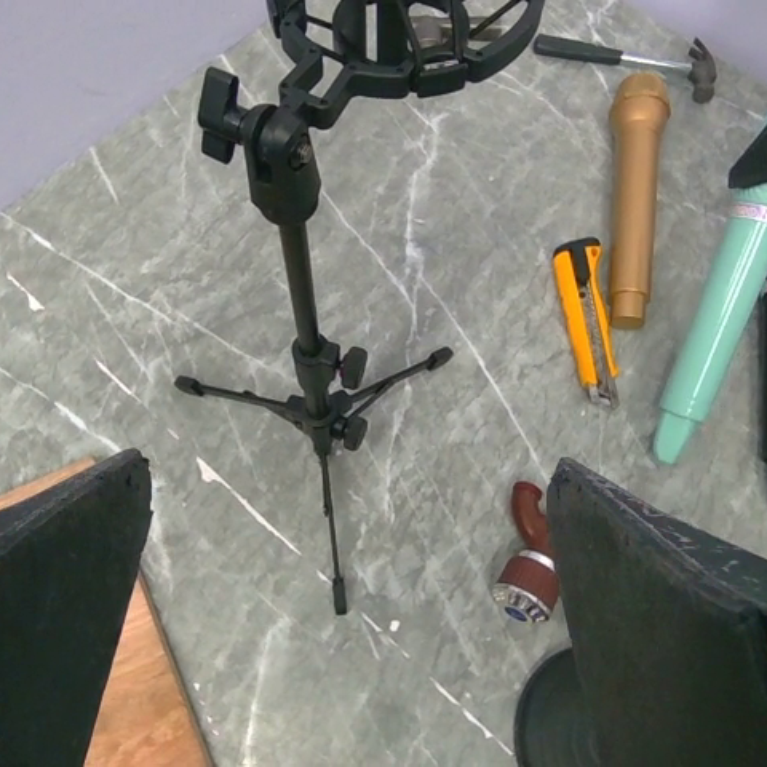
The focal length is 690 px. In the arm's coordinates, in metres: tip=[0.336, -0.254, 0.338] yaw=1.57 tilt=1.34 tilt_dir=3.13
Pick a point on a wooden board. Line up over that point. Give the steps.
Wooden board: pixel (146, 735)
Spot straight below the gripper: (354, 637)
Gap right in the picture ≈ -0.121 m
Gap up in the picture ≈ -0.058 m
Picture right, in the arm's axes = (cos(yaw), sin(yaw)) = (cos(1.57), sin(1.57)) = (0.001, 1.000)
Picture up, in the arm's axes = (-sin(yaw), cos(yaw)) = (-1.000, 0.001)
Move = gap right * picture right + gap up * picture up = -0.121 * (0.001, 1.000) + (-0.058) * (-1.000, 0.001) = (0.058, -0.121) m
New position = tip + move = (0.336, -0.254) + (0.058, -0.121) = (0.394, -0.375) m
Distance to move = sqrt(0.058^2 + (-0.121)^2) = 0.134 m
Lined up to begin with (within 0.02 m)? 0.134 >= 0.02, so no
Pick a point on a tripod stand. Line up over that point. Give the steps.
Tripod stand: pixel (419, 71)
Spot straight below the gripper: (354, 637)
Gap right in the picture ≈ 0.019 m
Gap up in the picture ≈ 0.137 m
Picture right, in the arm's axes = (cos(yaw), sin(yaw)) = (cos(1.57), sin(1.57)) = (0.001, 1.000)
Picture up, in the arm's axes = (-sin(yaw), cos(yaw)) = (-1.000, 0.001)
Move = gap right * picture right + gap up * picture up = 0.019 * (0.001, 1.000) + 0.137 * (-1.000, 0.001) = (-0.137, 0.019) m
New position = tip + move = (0.336, -0.254) + (-0.137, 0.019) = (0.199, -0.235) m
Distance to move = sqrt((-0.137)^2 + 0.019^2) = 0.138 m
Lined up to begin with (within 0.02 m)? 0.138 >= 0.02, so no
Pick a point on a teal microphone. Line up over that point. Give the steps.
Teal microphone: pixel (766, 206)
Spot straight below the gripper: (354, 637)
Gap right in the picture ≈ 0.247 m
Gap up in the picture ≈ 0.235 m
Picture right, in the arm's axes = (cos(yaw), sin(yaw)) = (cos(1.57), sin(1.57)) = (0.001, 1.000)
Picture up, in the arm's axes = (-sin(yaw), cos(yaw)) = (-1.000, 0.001)
Move = gap right * picture right + gap up * picture up = 0.247 * (0.001, 1.000) + 0.235 * (-1.000, 0.001) = (-0.235, 0.247) m
New position = tip + move = (0.336, -0.254) + (-0.235, 0.247) = (0.101, -0.007) m
Distance to move = sqrt((-0.235)^2 + 0.247^2) = 0.341 m
Lined up to begin with (within 0.02 m)? 0.341 >= 0.02, so no
